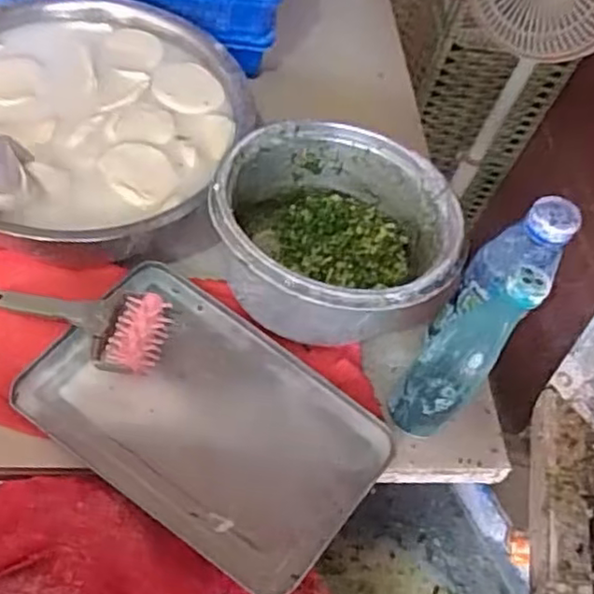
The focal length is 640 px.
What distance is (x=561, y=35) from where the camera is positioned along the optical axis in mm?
991

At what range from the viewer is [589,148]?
4.906ft

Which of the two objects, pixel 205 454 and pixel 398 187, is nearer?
pixel 205 454

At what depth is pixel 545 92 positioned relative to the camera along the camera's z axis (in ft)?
4.881

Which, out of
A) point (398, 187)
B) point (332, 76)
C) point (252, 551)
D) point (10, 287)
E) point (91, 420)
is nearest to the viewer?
point (252, 551)

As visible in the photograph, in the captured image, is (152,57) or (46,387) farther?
(152,57)

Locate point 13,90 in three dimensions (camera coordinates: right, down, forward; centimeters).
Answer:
(-32.5, -23.0, 73.4)

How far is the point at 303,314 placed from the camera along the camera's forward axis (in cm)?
63.7

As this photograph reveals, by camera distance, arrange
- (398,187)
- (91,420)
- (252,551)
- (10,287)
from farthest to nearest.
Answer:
(398,187) → (10,287) → (91,420) → (252,551)

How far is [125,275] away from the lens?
0.713m

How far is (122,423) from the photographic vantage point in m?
0.613

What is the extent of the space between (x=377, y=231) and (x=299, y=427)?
0.248 metres

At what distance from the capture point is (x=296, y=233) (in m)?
0.786

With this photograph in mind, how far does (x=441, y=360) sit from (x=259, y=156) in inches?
11.86

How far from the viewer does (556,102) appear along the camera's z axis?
1517mm

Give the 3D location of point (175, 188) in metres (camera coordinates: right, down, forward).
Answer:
(-0.130, -0.107, 0.677)

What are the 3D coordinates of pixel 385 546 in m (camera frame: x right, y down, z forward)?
(0.119, 0.347, 0.863)

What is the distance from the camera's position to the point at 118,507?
1.805ft

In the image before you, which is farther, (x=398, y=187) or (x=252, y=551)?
(x=398, y=187)

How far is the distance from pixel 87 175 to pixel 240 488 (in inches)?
14.42

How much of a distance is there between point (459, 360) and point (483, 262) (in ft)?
0.337

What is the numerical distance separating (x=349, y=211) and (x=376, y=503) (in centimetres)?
40.4

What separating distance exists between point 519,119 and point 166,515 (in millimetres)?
1280
